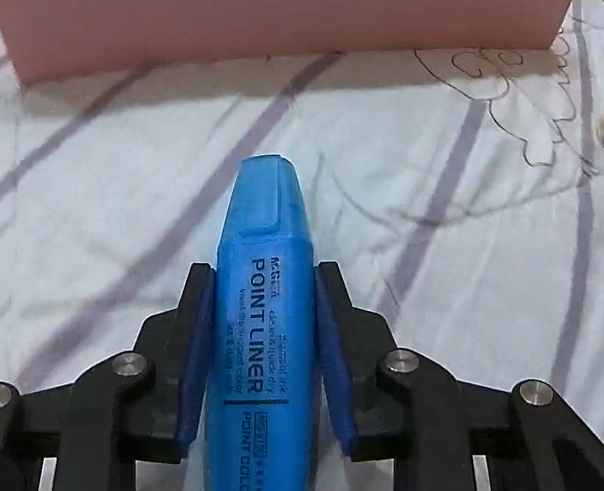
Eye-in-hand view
| spatial distance the point at column 265, row 398 to the point at column 563, row 366 (centimetres) | 9.2 |
| spatial distance the point at column 141, row 425 to the point at column 388, row 284 (centimetres) | 8.2 |
| spatial distance the point at column 419, row 105 to the point at column 80, row 50 (centimetres) | 13.9 |
| depth reading for the point at column 388, row 284 (centimetres) | 13.0 |
| distance from camera to the point at column 80, row 50 (centimetres) | 15.0 |
| d_depth(the point at column 563, row 366, the point at column 265, row 398) (centimetres) | 2.5 |
| distance camera to the point at column 141, row 425 (centimetres) | 6.9 |
| farther target (the point at column 419, row 105, the point at column 589, row 267) | point at column 419, row 105 |
